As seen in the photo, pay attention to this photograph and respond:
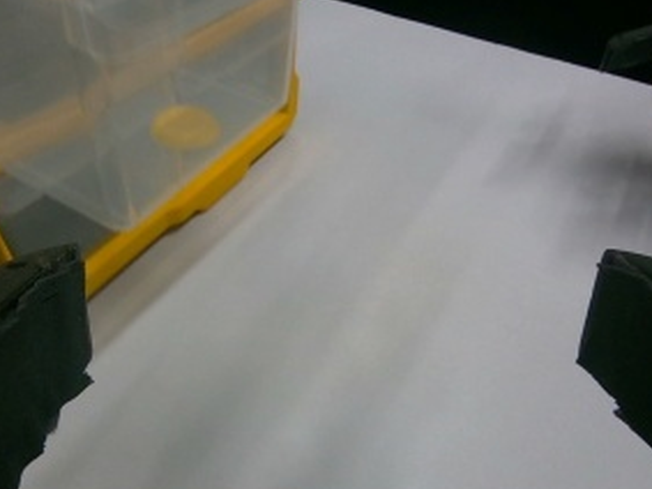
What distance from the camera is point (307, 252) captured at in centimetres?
33.6

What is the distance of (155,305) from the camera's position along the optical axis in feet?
0.958

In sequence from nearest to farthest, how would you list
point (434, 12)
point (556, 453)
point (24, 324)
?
point (24, 324)
point (556, 453)
point (434, 12)

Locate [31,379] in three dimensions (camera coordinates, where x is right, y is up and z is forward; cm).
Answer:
(-4.2, -1.9, 6.8)

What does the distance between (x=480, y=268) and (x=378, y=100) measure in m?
0.214

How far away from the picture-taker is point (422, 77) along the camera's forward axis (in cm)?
52.2

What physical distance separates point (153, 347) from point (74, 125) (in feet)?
0.524

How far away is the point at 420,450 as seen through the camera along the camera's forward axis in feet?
0.822

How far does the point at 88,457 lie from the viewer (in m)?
0.228

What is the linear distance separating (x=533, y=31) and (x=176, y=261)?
0.561 meters

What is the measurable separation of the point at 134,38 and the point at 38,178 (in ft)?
0.247

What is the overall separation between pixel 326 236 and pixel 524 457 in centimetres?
17.6

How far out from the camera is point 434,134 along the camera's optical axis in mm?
449

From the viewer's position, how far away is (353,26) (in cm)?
59.5

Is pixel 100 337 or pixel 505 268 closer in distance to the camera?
pixel 100 337

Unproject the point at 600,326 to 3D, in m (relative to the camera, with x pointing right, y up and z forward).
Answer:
(0.046, -0.014, 0.087)

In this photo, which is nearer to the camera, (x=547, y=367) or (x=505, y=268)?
(x=547, y=367)

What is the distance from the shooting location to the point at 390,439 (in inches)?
9.96

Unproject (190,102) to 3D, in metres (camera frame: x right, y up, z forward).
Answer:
(-0.047, 0.049, 0.169)

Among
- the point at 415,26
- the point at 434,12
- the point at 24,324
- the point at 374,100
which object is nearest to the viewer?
the point at 24,324

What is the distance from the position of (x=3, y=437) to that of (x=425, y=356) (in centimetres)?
25.0

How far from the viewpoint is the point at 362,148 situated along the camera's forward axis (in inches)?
16.75

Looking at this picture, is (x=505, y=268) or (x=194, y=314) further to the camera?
(x=505, y=268)
